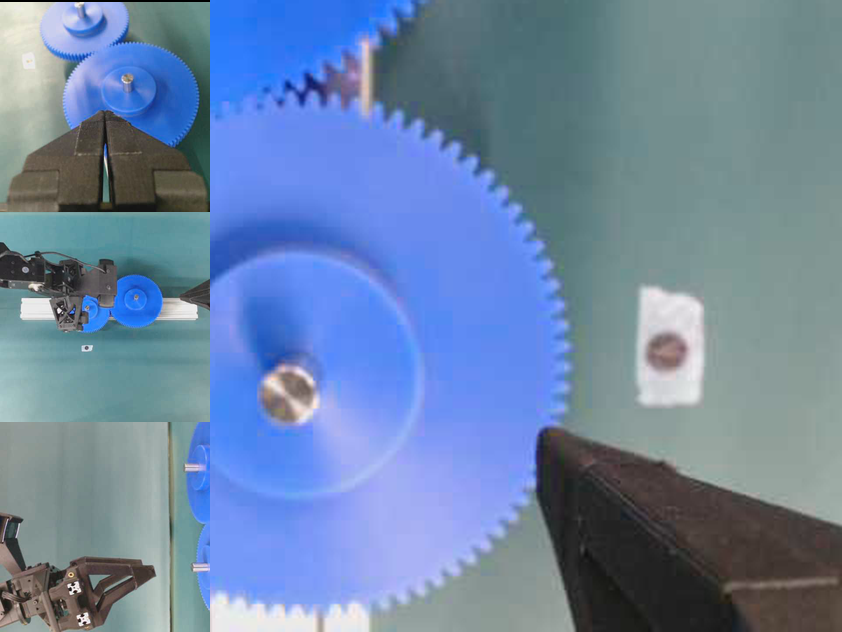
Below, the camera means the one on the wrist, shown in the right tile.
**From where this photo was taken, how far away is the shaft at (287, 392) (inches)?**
approx. 9.3 in

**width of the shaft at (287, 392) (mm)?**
approx. 13 mm

